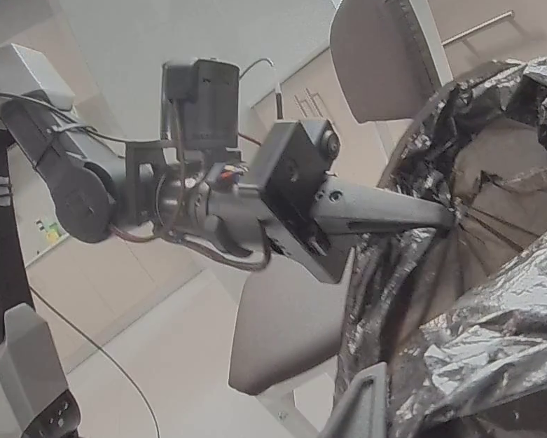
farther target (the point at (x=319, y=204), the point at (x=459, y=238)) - the point at (x=319, y=204)
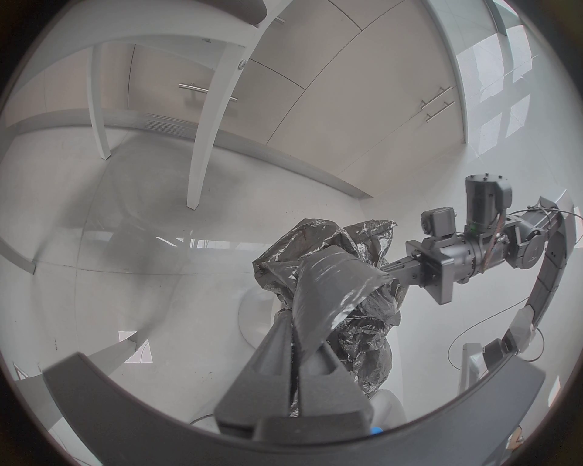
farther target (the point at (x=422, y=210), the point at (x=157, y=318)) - the point at (x=422, y=210)
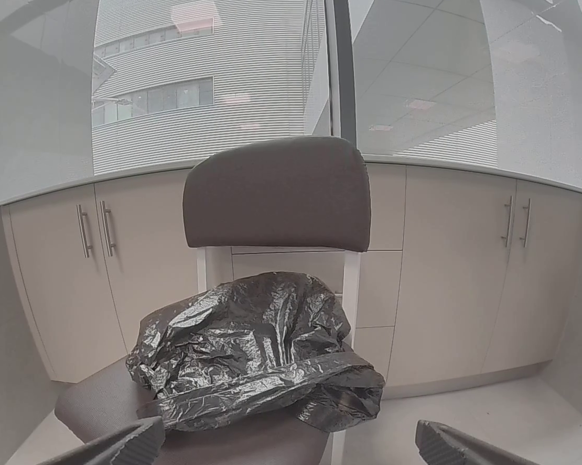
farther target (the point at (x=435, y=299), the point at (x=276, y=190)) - the point at (x=435, y=299)
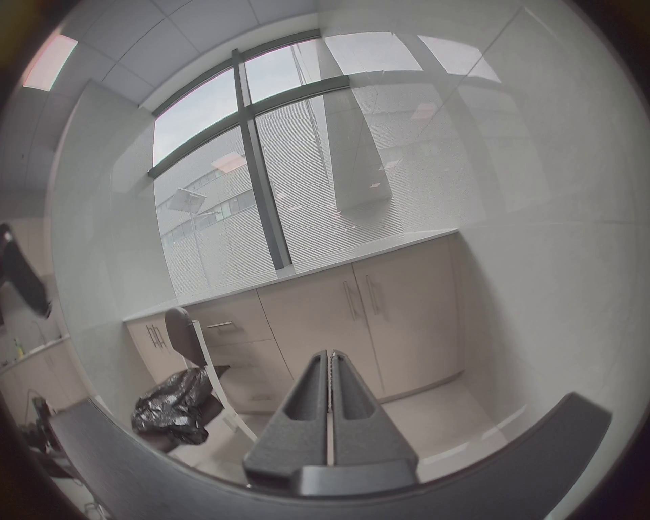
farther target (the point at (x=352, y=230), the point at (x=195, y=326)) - the point at (x=352, y=230)
